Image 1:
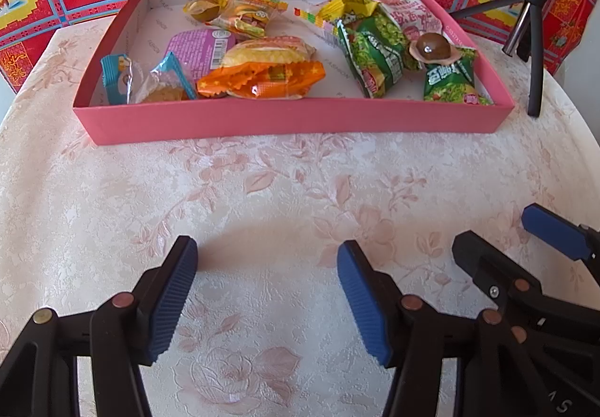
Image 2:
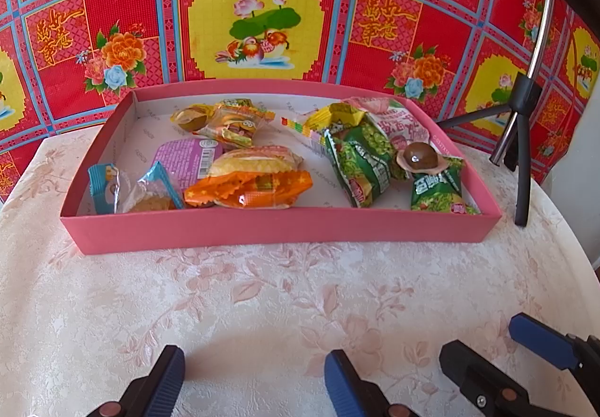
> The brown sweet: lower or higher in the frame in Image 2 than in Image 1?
lower
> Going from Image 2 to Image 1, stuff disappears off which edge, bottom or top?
top
